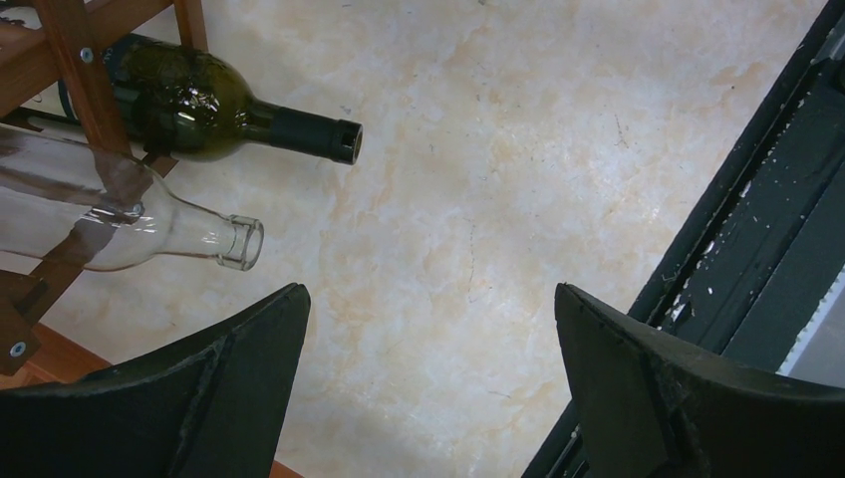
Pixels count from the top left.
[request] how far ahead of the gripper tips is the dark green wine bottle @ (199, 100) along its axis
[reply] approximately 16.1 cm
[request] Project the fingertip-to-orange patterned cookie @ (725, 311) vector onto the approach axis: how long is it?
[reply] orange patterned cookie not visible
